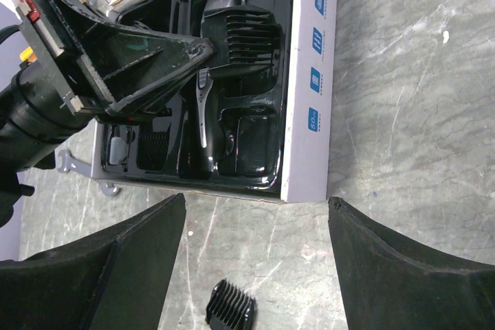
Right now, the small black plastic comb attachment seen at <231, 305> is 175 mm from the gripper tips.
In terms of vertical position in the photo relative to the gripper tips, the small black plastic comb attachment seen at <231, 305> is further down.
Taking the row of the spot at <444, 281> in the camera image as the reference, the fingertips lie above it.
